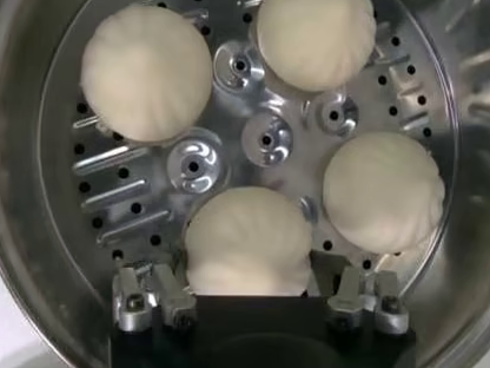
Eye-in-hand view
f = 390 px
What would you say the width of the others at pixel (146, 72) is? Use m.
about 0.071 m

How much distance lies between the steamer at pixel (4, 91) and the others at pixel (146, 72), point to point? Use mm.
about 67 mm

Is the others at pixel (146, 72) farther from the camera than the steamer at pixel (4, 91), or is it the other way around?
the others

